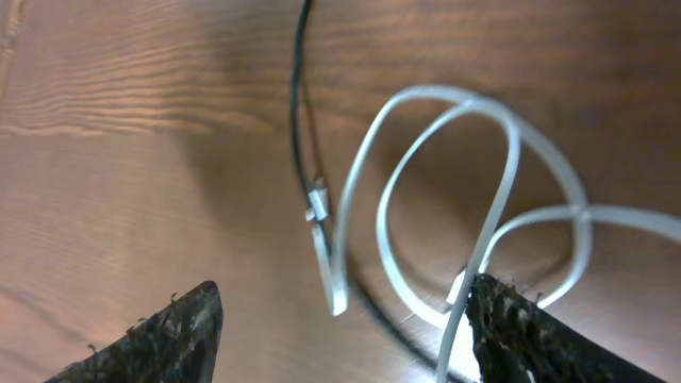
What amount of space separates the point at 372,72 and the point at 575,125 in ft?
0.35

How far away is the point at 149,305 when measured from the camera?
274mm

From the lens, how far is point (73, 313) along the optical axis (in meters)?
0.33

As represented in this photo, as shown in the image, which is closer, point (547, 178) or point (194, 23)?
point (547, 178)

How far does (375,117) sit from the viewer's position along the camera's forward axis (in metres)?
0.20

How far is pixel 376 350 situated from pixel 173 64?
0.28m

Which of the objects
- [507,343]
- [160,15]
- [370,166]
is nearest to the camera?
[507,343]

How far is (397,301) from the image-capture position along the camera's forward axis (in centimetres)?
17.9

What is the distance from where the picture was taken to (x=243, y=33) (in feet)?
0.86

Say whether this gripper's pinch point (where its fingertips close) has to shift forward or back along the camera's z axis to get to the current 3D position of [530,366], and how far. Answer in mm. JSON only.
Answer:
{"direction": "back", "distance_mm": 37}

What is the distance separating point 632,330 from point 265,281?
0.603 ft

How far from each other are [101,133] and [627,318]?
1.384 ft

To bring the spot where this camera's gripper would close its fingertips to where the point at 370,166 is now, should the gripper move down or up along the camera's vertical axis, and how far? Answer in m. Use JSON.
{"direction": "up", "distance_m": 0.048}

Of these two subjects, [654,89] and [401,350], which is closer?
[654,89]

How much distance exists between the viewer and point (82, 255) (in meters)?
0.33

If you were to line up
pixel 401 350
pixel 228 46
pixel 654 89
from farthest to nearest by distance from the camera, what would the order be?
pixel 228 46 > pixel 401 350 > pixel 654 89

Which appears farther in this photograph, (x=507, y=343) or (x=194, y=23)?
(x=194, y=23)

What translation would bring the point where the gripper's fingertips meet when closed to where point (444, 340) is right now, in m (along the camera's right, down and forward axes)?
(0.052, 0.038, 0.071)

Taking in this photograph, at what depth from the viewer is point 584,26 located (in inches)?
6.06

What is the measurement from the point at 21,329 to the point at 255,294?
33.5 centimetres

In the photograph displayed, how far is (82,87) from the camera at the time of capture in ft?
1.24

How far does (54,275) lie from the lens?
1.158ft

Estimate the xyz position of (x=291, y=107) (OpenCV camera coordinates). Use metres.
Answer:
(-0.031, -0.054, 0.230)

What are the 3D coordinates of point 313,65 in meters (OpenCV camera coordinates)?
(-0.016, -0.081, 0.225)

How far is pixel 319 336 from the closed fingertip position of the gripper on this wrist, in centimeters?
11.5

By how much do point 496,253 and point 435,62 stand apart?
0.341 feet

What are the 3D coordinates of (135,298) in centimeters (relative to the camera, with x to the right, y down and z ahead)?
(-16.7, 9.0, 28.3)
